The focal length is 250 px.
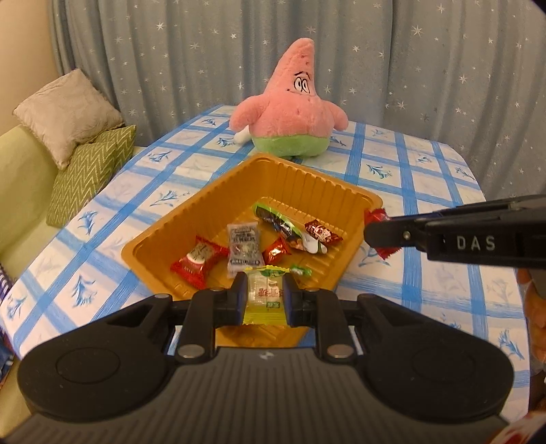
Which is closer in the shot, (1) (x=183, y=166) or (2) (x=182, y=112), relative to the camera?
(1) (x=183, y=166)

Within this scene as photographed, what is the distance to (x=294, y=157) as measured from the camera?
0.521 m

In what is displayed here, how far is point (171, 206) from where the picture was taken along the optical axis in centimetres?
41.7

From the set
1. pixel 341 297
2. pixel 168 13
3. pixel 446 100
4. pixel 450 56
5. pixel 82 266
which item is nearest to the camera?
pixel 341 297

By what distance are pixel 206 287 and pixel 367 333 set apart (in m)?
0.243

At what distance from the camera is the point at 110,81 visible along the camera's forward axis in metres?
0.940

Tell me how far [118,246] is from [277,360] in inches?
14.64

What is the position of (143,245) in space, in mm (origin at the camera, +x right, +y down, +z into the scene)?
(-145, 35, 275)

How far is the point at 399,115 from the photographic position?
690mm

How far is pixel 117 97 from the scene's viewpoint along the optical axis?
3.179ft

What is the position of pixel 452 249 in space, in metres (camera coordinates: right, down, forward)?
(0.086, 0.015, 0.095)

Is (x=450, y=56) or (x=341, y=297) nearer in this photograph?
(x=341, y=297)

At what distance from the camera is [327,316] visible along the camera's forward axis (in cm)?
7.9

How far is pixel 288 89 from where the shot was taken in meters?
0.429

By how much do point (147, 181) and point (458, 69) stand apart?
2.874ft

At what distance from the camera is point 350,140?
59.6 centimetres

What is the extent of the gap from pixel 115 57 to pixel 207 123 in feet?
2.261

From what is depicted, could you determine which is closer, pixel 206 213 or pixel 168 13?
pixel 206 213

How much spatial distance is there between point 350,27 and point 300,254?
61.6 cm

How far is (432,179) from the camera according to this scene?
468mm

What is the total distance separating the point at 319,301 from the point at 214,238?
285 millimetres

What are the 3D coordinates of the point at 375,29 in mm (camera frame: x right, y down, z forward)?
(287, -489, 487)

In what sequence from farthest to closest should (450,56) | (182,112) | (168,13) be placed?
1. (182,112)
2. (168,13)
3. (450,56)
